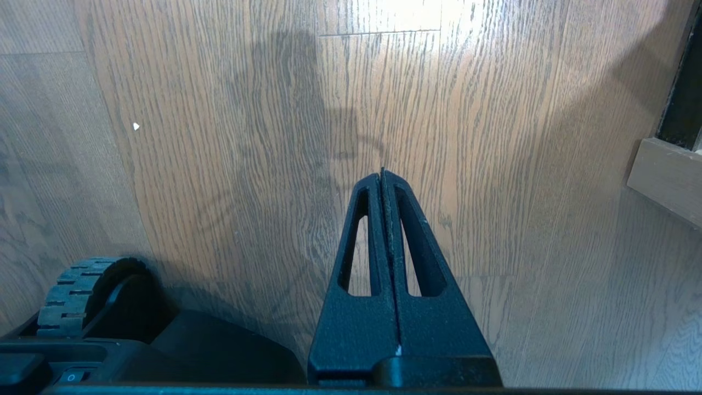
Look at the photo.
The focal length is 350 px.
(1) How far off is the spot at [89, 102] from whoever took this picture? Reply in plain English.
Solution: Along the camera's viewing axis, the spot at [89, 102] is 40.1 cm out.
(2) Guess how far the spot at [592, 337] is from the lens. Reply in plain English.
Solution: The depth of the spot at [592, 337] is 51.9 cm.
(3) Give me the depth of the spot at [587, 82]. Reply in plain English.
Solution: The distance between the camera and the spot at [587, 82] comes out to 38.3 cm.
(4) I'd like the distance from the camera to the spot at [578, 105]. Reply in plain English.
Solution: The spot at [578, 105] has a depth from the camera of 39.3 cm.
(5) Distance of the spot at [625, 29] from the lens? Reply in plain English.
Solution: The estimated depth of the spot at [625, 29] from the camera is 36.2 cm.
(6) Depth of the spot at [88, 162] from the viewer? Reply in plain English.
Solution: The z-distance from the camera to the spot at [88, 162] is 43.1 cm.
